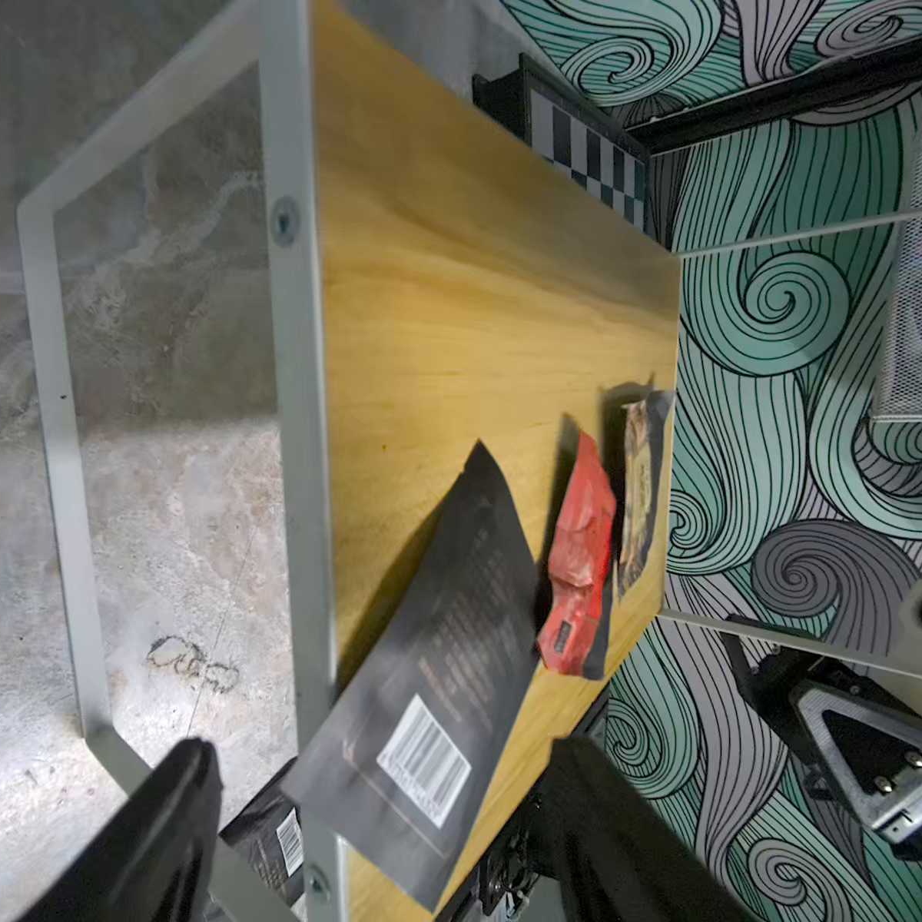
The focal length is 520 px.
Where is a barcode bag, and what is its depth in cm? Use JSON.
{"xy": [391, 776], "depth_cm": 11.4}
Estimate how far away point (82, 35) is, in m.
0.202
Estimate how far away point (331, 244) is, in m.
0.092
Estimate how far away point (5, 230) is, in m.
0.188
